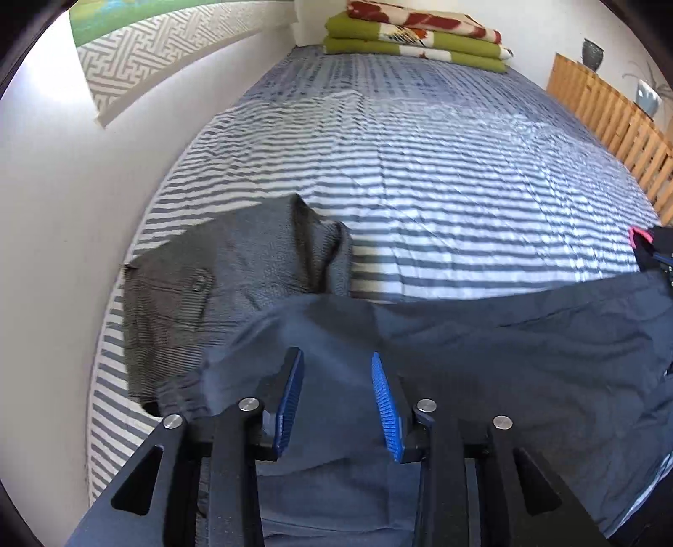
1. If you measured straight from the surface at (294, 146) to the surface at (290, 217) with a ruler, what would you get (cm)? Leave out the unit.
26.5
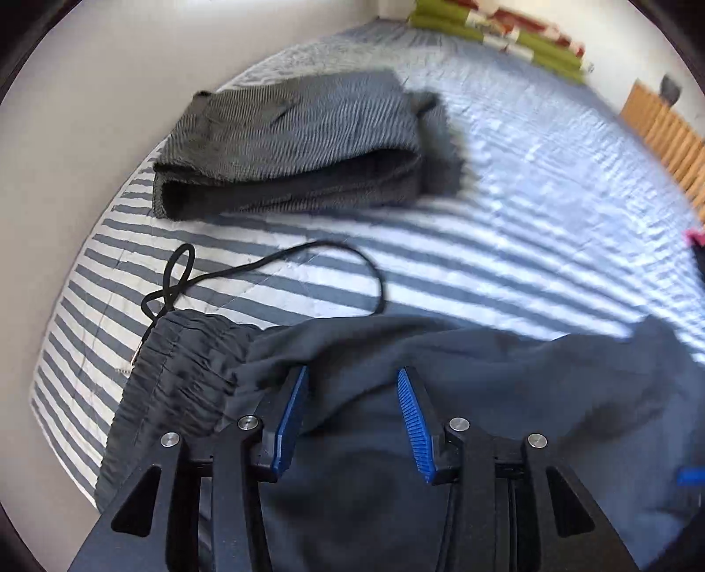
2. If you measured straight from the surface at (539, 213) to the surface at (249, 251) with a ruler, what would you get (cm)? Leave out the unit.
24.5
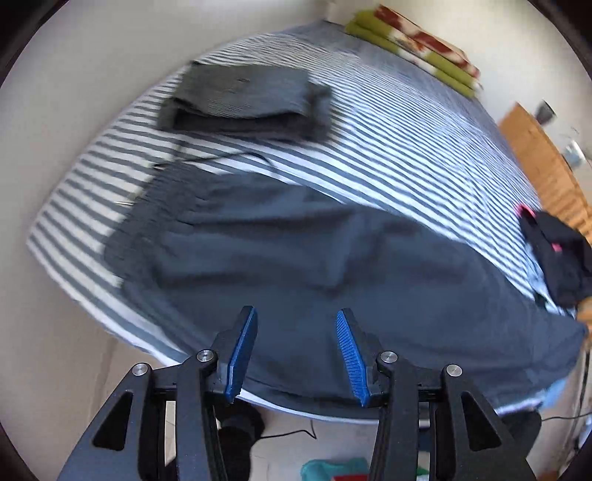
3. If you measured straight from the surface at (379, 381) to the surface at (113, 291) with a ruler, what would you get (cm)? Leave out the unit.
23.1
